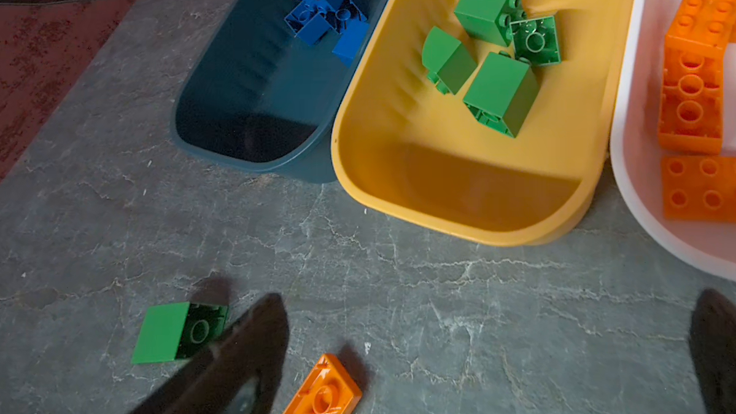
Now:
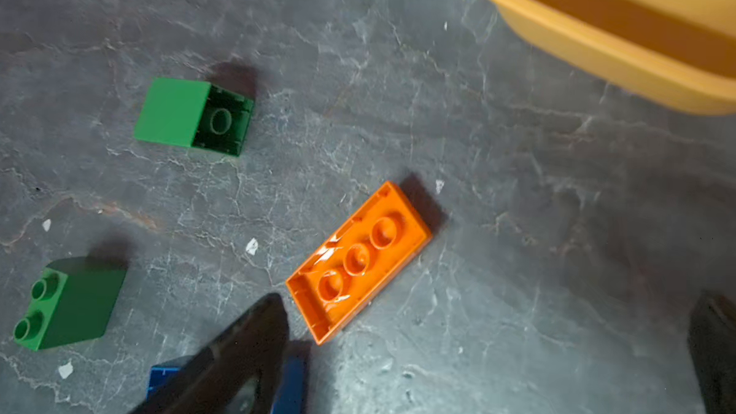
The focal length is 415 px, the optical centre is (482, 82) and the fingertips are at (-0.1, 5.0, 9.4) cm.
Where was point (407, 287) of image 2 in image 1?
out of view
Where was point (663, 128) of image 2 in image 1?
[521, 259]
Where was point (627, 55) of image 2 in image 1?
[461, 232]
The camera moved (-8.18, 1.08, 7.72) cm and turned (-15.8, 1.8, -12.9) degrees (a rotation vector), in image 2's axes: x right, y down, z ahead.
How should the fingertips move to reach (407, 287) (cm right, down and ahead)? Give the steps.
Same point in image 1: out of view, so can't triangulate
Estimated depth ≈ 19.2 cm
Right of the camera ≈ -3.5 cm
Down from the camera ≈ 8.9 cm
Offset = (right, down, depth) - fingertips = (-3.5, 8.9, 19.2) - (-0.1, 5.0, 9.4) = (-3.4, 3.9, 9.8) cm
Between the fingers? no
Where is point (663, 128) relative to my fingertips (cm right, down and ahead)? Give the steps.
Same point in image 1: (521, 259)
Lens distortion: small
Corrected for the turn = (521, 259) rotated by (15.8, -1.8, 12.9) degrees = (480, 138)
Shift in x = 480 - 663 = -183 px
Pixels from centre = 480 - 482 = -2 px
Depth = (focal length × move right - pixels from centre × move ahead) / shift = (415 × (-8.18) - (-2) × 7.72) / (-183) = (-3394.7 - (-15.44)) / (-183) = -3379.26 / (-183) = 18.5 cm
Right of the camera = (x - centre x) × depth / focal length = (663 - 482) × 18.5 / 415 = 8.1 cm
Down from the camera = (y - centre y) × depth / focal length = (128 - 82) × 18.5 / 415 = 2.1 cm
Offset = (right, down, depth) - fingertips = (8.1, 2.1, 18.5) - (-0.1, 5.0, 9.4) = (8.2, -2.9, 9.1) cm
Between the fingers? no
